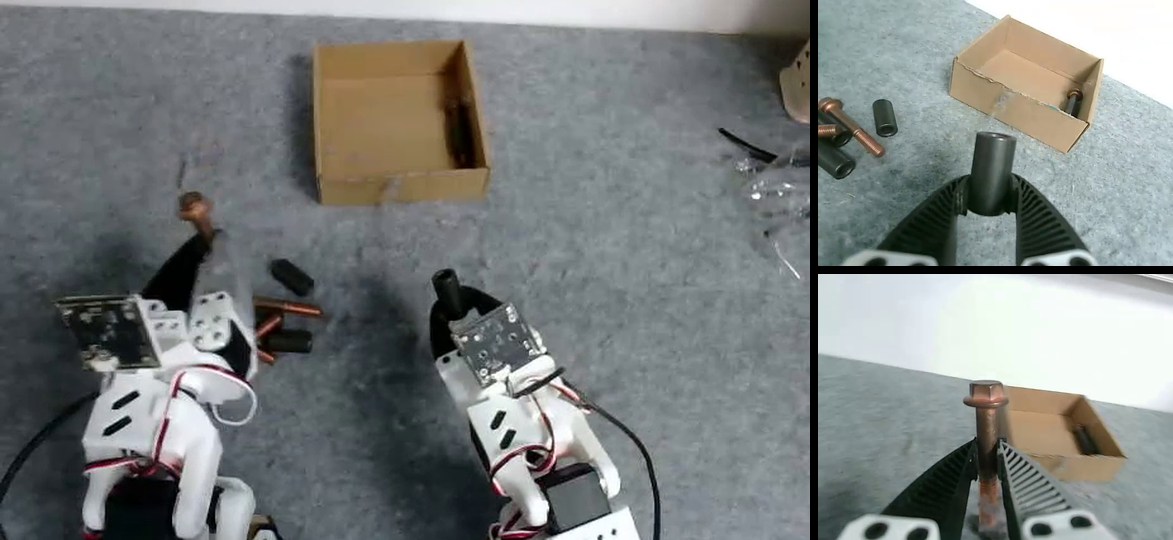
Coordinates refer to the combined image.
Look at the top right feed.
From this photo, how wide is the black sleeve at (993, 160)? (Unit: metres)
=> 0.018 metres
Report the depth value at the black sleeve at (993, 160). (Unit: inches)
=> 4.3 inches
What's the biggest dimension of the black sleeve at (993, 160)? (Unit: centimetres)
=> 3.7 centimetres
